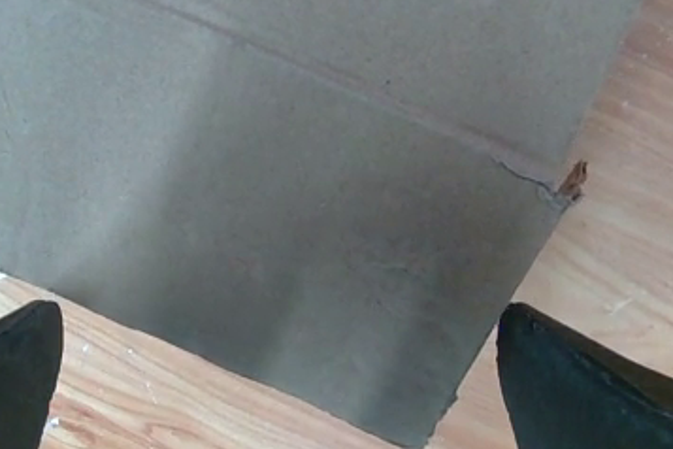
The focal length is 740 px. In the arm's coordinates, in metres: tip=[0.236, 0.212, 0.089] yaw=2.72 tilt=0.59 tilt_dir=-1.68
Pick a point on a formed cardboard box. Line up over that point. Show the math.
Formed cardboard box: at (240, 55)
Going straight down, the gripper lands at: (251, 318)
Offset right in the image ≈ 0.001 m
Offset up in the image ≈ 0.053 m
Image right, in the arm's axes = (cos(yaw), sin(yaw)) = (cos(2.72), sin(2.72)) = (-0.912, 0.409)
Image up, in the arm's axes = (-sin(yaw), cos(yaw)) = (-0.409, -0.912)
Move = offset right × image right + offset up × image up = 0.001 × (-0.912, 0.409) + 0.053 × (-0.409, -0.912) = (-0.023, -0.048) m
New position = tip + move = (0.236, 0.212) + (-0.023, -0.048) = (0.213, 0.164) m
Length of the move = √((-0.023)² + (-0.048)²) = 0.053 m
Already lined up (within 0.02 m)? 0.053 ≥ 0.02, so no
